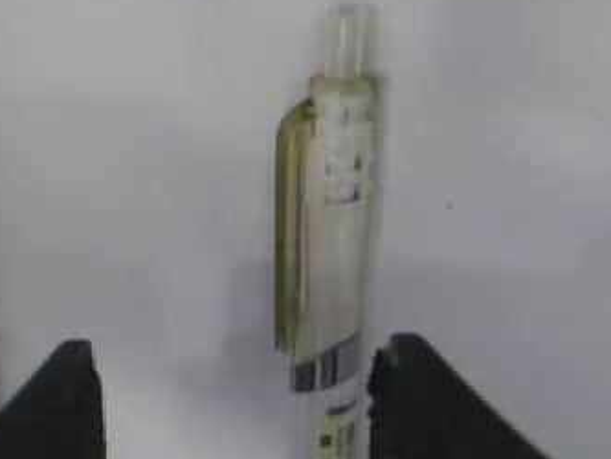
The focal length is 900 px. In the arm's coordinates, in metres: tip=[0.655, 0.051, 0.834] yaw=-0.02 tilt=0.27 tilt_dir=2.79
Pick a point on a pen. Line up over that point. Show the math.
Pen: at (327, 302)
Going straight down, the gripper lands at: (273, 271)
Gap right in the picture: about 0.009 m
Gap up in the picture: about -0.003 m
Picture right, in the arm's axes = (cos(yaw), sin(yaw)) = (cos(-0.02), sin(-0.02)) = (1.000, -0.020)
Picture up, in the arm's axes = (-sin(yaw), cos(yaw)) = (0.020, 1.000)
Move = gap right * picture right + gap up * picture up = 0.009 * (1.000, -0.020) + (-0.003) * (0.020, 1.000) = (0.009, -0.003) m
Target = tip + move = (0.655, 0.051) + (0.009, -0.003) = (0.664, 0.048) m
Length of the move = sqrt(0.009^2 + (-0.003)^2) = 0.009 m
Already lined up (within 0.02 m)? 0.009 < 0.02, so yes
